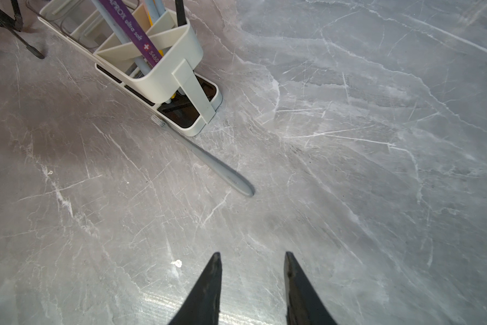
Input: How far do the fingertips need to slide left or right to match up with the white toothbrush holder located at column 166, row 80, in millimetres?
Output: Roughly 85 millimetres left.
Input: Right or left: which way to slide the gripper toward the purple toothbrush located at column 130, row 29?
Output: The answer is left.
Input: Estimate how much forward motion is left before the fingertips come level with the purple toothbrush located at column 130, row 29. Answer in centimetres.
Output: The purple toothbrush located at column 130, row 29: 12.4 centimetres.
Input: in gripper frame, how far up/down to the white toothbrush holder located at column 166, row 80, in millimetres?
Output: Go 71 millimetres up.
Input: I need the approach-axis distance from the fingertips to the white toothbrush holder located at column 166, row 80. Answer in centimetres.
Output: 12.6 centimetres from the fingertips.
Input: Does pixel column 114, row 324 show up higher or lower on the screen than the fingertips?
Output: Pixel column 114, row 324 is lower in the image.
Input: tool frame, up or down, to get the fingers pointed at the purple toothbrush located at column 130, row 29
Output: Go up.
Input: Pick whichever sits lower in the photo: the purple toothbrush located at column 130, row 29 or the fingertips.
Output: In the photo, the fingertips appear lower than the purple toothbrush located at column 130, row 29.
